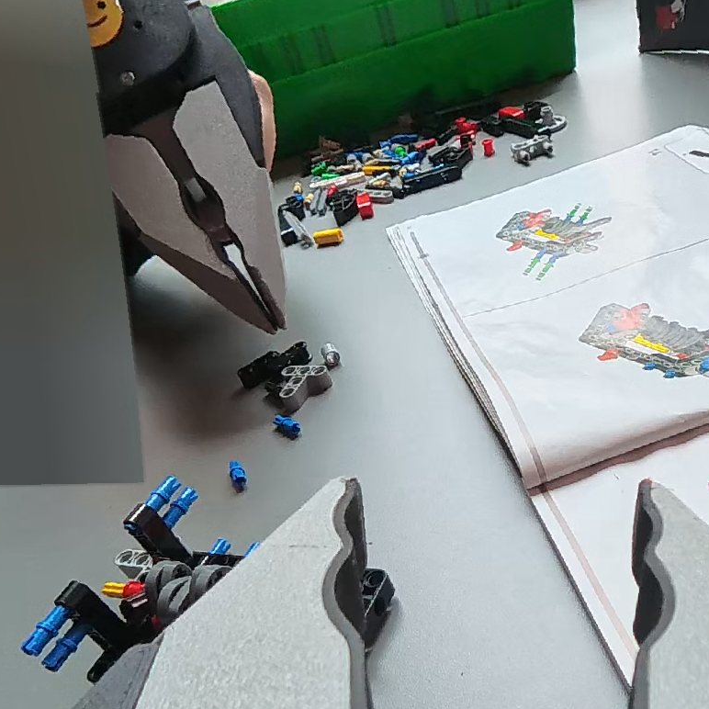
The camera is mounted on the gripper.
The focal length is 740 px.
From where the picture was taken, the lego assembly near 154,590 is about 9.0 inches away.
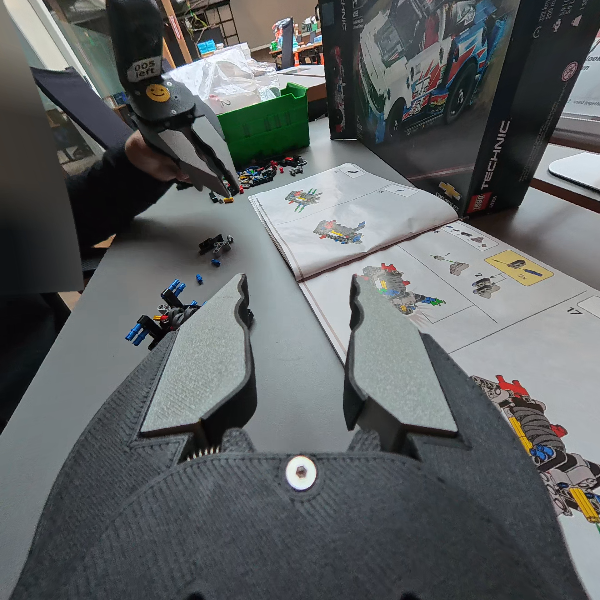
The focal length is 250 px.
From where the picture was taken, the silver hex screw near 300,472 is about 2.0 inches away.
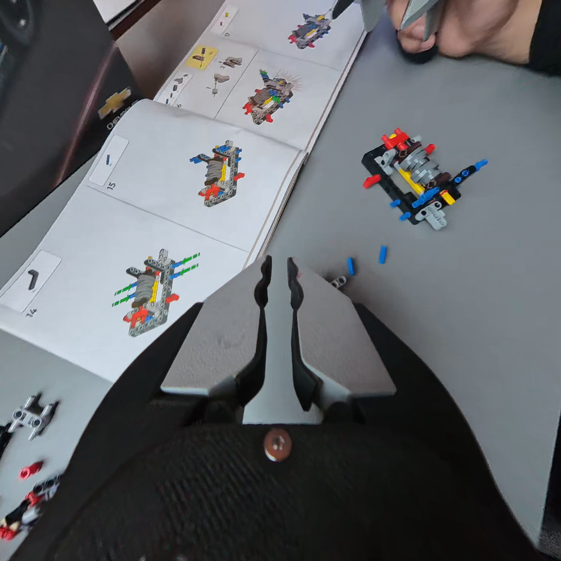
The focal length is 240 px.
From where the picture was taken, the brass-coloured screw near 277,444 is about 2.1 inches away.
